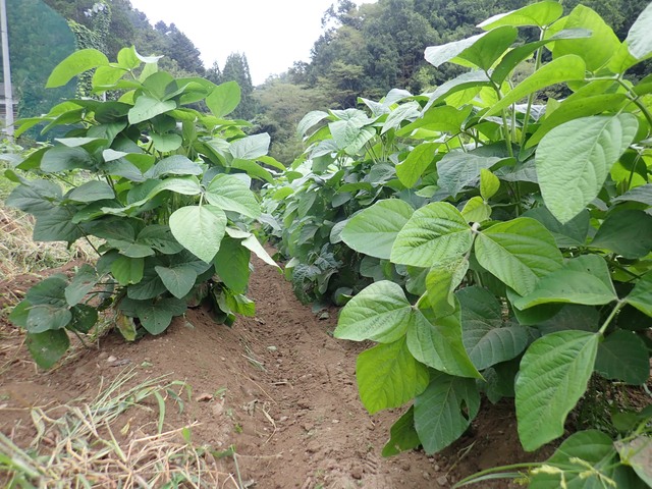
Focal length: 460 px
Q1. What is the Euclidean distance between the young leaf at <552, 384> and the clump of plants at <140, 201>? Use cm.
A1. Somewhere around 79.4 cm.

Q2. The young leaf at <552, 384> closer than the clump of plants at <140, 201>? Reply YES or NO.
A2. YES

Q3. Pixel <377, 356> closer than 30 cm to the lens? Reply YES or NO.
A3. NO

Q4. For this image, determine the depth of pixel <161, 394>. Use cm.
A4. 86.3 cm.

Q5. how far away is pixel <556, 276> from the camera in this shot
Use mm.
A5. It's roughly 537 mm from the lens.

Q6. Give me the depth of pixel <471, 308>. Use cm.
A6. I'd estimate 65.6 cm.

